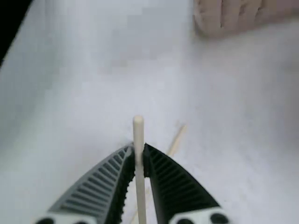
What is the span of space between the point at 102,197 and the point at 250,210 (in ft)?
0.725

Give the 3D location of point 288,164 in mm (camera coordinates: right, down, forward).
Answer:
(152, 57, 230)

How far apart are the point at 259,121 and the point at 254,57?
72 mm

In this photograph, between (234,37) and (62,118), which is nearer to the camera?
(234,37)

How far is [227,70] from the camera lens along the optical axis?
0.809ft

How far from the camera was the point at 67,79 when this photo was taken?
324 millimetres

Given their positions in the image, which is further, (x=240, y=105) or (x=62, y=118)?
(x=62, y=118)

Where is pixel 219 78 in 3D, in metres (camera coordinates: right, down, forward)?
(0.083, -0.041, 0.250)

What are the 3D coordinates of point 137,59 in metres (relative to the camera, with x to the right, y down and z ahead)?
(-0.016, -0.070, 0.283)

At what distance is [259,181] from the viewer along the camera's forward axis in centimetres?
24.0

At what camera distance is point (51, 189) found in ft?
1.118

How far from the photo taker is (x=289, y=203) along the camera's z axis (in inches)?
9.08

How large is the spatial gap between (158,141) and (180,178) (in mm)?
178

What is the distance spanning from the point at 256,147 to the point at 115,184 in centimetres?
19.9

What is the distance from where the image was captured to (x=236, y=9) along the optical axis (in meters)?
0.191

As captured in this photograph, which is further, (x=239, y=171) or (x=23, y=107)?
(x=23, y=107)

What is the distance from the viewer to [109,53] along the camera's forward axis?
0.972 ft

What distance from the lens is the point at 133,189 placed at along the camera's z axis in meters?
0.279

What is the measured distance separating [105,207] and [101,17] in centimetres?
27.6

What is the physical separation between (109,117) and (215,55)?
163 mm

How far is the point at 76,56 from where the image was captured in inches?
12.40
